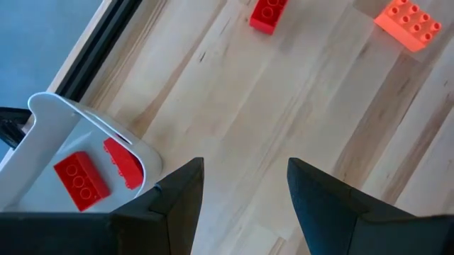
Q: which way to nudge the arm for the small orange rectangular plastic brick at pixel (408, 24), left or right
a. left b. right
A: b. right
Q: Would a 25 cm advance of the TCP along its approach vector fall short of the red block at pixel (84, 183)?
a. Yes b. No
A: b. No
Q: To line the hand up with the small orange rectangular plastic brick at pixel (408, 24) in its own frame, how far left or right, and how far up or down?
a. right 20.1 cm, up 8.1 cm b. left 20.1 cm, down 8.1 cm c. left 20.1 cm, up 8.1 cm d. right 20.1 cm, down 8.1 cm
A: a. right 20.1 cm, up 8.1 cm
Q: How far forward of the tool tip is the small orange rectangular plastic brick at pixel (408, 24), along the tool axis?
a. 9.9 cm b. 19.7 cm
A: b. 19.7 cm
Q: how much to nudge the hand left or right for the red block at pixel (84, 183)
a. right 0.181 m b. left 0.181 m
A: b. left 0.181 m
